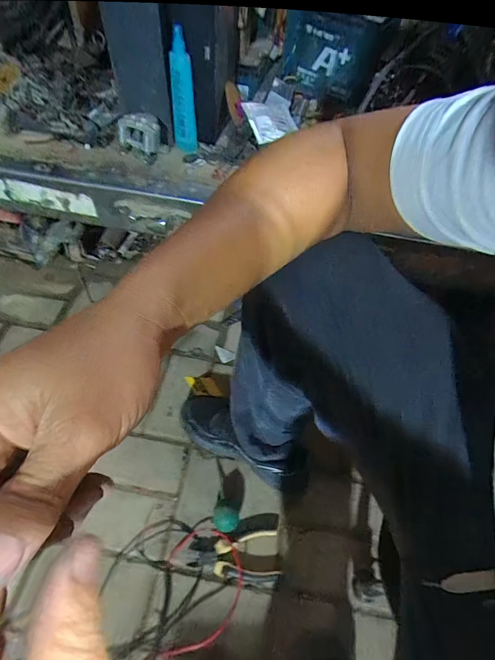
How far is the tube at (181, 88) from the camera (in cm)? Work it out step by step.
Edges: (176, 23), (187, 153)
Physical span ≈ 24.9 cm
Span in the image = √((187 - 176)² + (153 - 23)²) = 130 px
Focal length ≈ 350 px
Depth = focal length × physical span / span in the image = 350 × 24.9 / 130 = 67.0 cm
